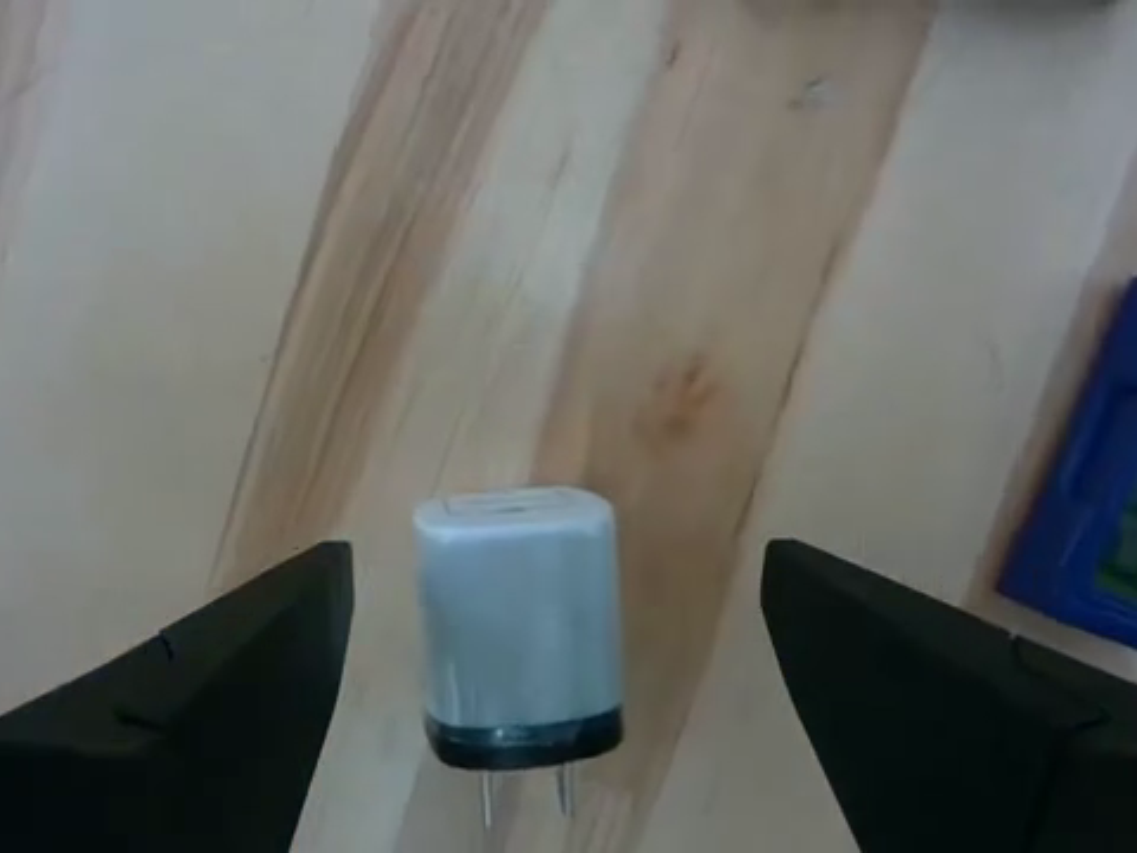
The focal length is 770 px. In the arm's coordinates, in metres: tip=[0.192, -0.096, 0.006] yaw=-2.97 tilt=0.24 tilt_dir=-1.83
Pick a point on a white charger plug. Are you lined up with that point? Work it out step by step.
White charger plug: pixel (519, 621)
Where the gripper would land: (565, 566)
Offset right in the image ≈ -0.008 m
Offset up in the image ≈ -0.004 m
Image right, in the arm's axes = (cos(yaw), sin(yaw)) = (cos(-2.97), sin(-2.97)) = (-0.985, -0.171)
Image up, in the arm's axes = (-sin(yaw), cos(yaw)) = (0.171, -0.985)
Move = offset right · image right + offset up · image up = -0.008 · (-0.985, -0.171) + (-0.004) · (0.171, -0.985) = (0.007, 0.005) m
New position = tip + move = (0.192, -0.096) + (0.007, 0.005) = (0.199, -0.091) m
Distance to move = √(0.007² + 0.005²) = 0.009 m
Lined up (within 0.02 m)? 0.009 < 0.02, so yes
